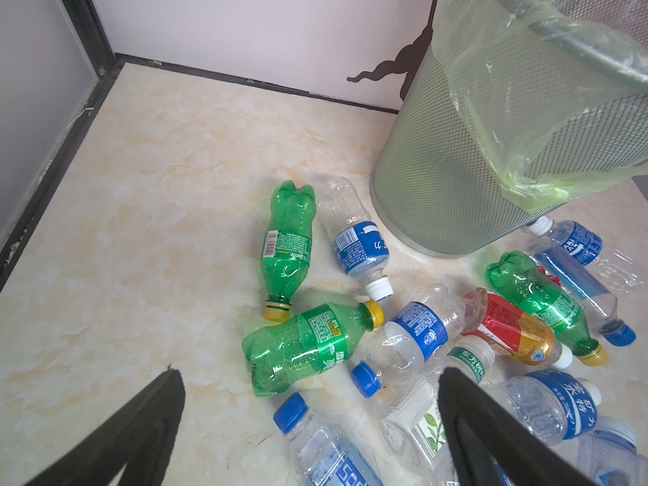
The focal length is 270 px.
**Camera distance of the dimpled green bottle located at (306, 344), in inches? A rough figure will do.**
11 in

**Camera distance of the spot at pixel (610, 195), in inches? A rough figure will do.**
24 in

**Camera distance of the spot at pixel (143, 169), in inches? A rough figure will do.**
15 in

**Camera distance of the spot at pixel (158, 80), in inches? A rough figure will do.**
18 in

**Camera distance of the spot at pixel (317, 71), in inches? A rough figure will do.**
21 in

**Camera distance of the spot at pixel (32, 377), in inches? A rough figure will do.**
10 in

